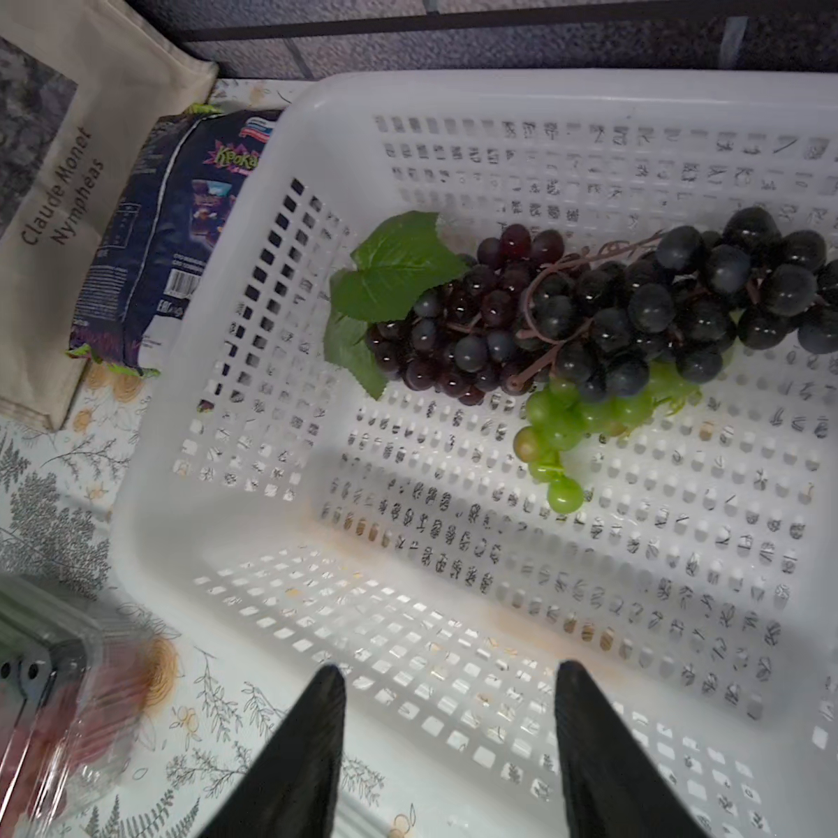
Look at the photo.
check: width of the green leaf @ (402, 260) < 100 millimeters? yes
